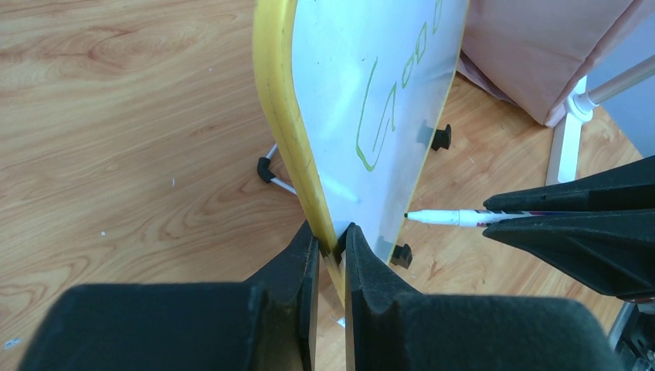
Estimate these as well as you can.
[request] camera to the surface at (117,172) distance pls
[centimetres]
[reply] 26.7 cm
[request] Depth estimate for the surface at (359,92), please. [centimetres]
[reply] 11.5 cm
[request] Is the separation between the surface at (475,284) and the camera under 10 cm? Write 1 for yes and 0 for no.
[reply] 0
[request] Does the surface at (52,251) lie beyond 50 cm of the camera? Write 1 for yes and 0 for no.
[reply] 0
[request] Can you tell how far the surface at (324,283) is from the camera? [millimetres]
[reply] 302 mm
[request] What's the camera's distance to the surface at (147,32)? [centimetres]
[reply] 31.8 cm
